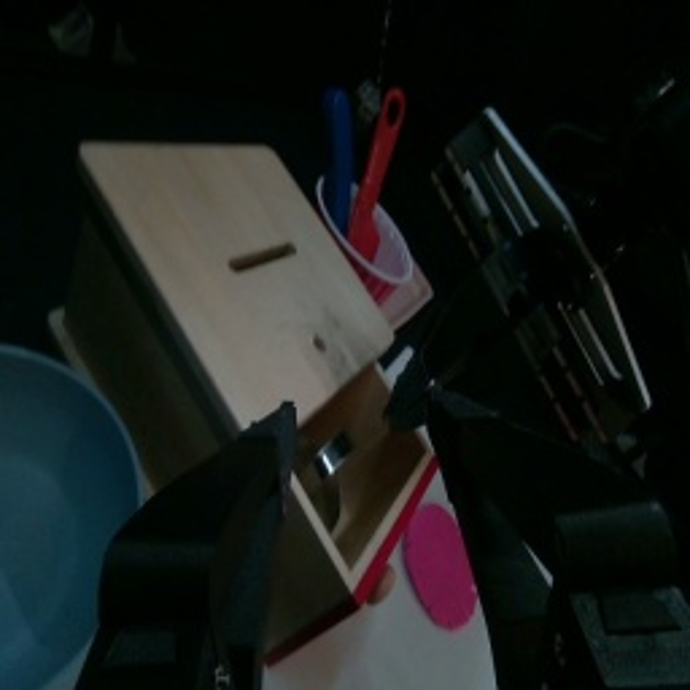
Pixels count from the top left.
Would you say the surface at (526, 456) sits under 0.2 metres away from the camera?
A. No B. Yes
B
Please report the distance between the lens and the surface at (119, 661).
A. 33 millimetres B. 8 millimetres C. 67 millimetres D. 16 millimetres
C
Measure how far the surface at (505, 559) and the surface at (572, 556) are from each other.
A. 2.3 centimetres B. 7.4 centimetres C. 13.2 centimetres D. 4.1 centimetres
D
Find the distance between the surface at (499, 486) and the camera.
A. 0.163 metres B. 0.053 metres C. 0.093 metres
C
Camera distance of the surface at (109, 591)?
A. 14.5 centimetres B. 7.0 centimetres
B
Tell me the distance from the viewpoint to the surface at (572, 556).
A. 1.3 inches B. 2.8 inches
B
